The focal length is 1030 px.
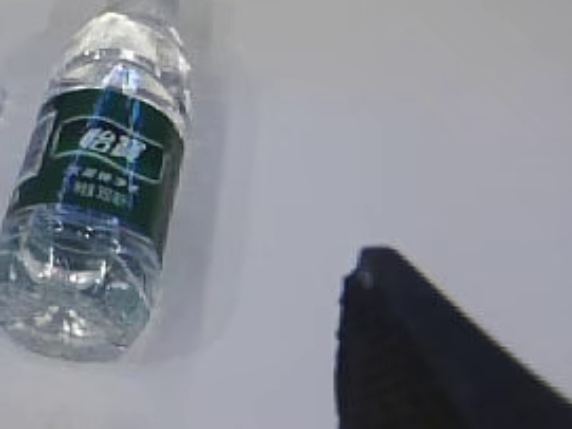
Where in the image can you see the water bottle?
[98, 191]

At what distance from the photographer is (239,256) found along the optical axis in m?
0.420

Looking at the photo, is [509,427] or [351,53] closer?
[509,427]

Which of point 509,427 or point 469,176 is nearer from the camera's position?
point 509,427

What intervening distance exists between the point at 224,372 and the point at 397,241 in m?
0.092

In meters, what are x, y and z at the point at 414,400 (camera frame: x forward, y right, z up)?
(0.098, 0.011, -0.016)

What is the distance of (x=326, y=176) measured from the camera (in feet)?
1.469

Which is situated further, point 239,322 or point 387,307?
point 239,322

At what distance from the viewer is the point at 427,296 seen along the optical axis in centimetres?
10.8

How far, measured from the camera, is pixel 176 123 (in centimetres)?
39.8

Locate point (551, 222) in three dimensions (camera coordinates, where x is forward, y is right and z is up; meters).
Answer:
(0.449, 0.108, -0.002)

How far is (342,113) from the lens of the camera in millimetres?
468

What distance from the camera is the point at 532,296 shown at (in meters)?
0.429

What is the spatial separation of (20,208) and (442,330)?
0.280m

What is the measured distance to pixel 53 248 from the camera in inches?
13.73

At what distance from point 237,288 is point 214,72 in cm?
11.1

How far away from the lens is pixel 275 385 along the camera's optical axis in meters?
0.394

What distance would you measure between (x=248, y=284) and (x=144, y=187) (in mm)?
67
